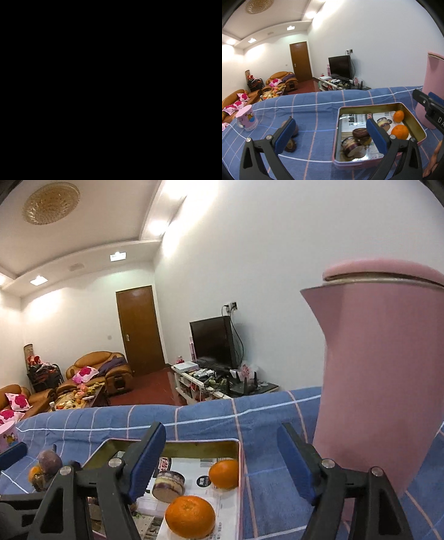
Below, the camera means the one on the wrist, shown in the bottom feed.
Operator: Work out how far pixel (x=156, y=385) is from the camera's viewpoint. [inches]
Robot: About 131.7 in.
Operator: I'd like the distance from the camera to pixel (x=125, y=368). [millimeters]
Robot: About 3062 mm.
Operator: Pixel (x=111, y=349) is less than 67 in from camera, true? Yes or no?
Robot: No.
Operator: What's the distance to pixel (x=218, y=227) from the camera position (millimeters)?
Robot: About 1513 mm.
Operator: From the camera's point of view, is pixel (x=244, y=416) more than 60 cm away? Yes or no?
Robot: No.
